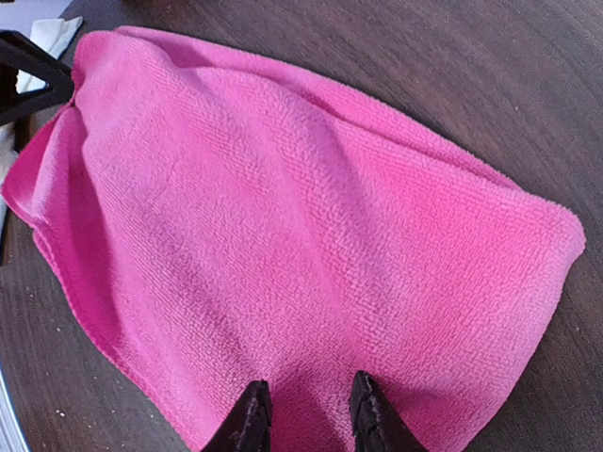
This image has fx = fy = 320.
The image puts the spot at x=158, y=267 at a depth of 11.0 cm.
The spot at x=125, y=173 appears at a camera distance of 12.9 cm.
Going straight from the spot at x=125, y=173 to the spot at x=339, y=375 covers 12.2 cm.
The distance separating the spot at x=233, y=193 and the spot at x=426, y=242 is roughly 6.6 cm.
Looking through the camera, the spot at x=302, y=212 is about 9.8 cm away.
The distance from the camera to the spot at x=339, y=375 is 9.0 cm.
